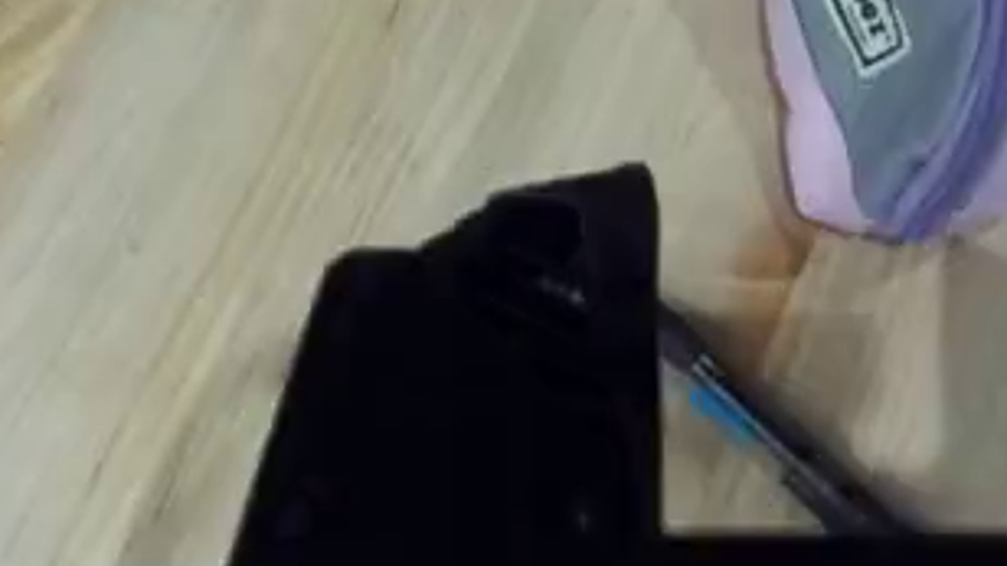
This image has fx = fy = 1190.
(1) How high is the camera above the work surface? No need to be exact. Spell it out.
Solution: Thirty-five centimetres.
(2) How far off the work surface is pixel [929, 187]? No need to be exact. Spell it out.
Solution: Five centimetres.
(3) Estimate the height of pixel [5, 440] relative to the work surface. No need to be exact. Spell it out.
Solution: Zero centimetres.
